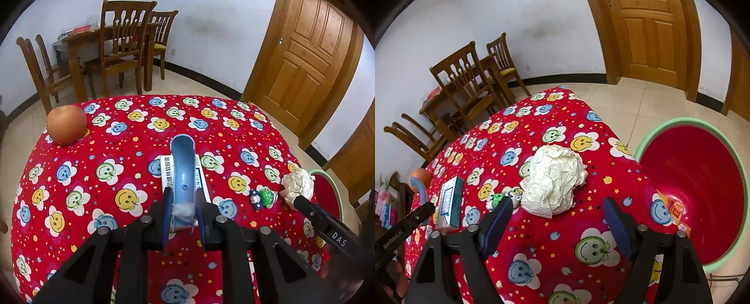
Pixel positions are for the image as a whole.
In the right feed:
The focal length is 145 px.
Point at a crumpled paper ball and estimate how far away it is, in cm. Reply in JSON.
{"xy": [554, 180], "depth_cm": 11.1}
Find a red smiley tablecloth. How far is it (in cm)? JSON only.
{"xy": [562, 245], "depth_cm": 11.3}
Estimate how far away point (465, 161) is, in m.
0.250
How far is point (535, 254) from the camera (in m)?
0.114
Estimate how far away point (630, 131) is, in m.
0.896
